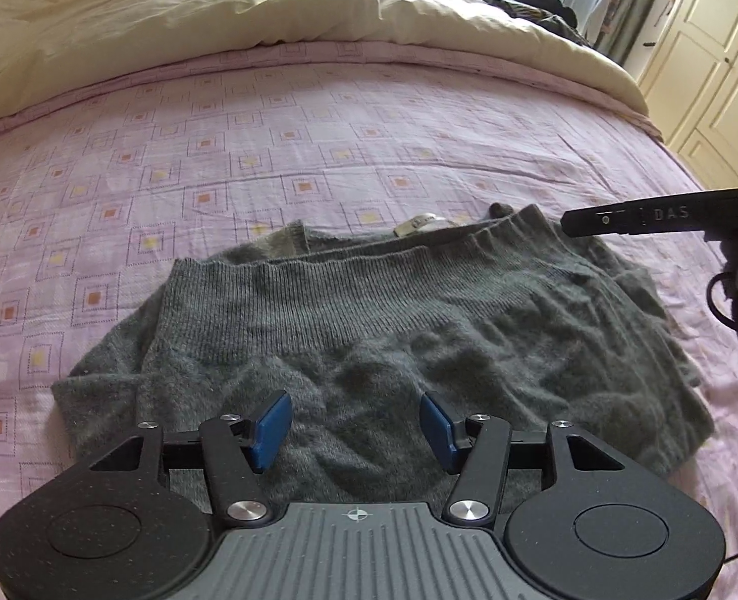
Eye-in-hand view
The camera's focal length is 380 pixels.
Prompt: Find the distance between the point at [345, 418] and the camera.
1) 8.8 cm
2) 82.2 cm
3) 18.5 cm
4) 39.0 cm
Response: 3

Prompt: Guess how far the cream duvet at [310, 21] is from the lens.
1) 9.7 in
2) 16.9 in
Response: 2

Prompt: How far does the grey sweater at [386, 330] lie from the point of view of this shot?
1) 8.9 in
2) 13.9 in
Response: 1

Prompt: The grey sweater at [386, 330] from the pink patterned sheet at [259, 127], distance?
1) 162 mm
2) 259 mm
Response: 2

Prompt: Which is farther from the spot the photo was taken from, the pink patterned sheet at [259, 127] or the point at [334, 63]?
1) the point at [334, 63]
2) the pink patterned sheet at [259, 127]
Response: 1

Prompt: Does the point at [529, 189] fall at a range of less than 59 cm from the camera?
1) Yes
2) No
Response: 1

